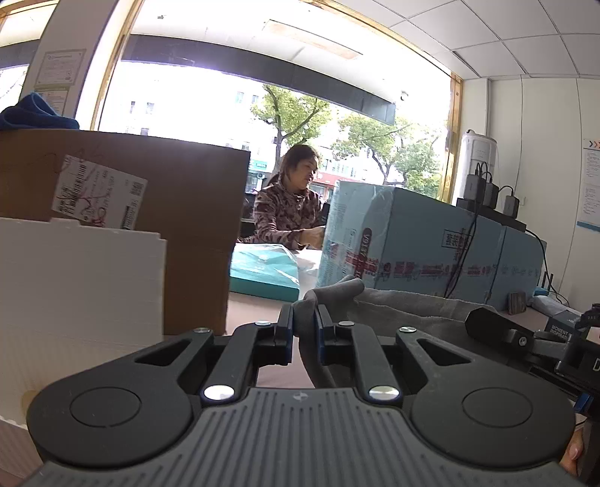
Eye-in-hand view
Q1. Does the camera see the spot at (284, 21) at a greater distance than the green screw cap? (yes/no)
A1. Green screw cap not found.

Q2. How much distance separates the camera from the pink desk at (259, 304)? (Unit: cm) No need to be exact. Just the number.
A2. 58

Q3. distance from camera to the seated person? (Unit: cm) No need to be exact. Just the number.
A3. 138

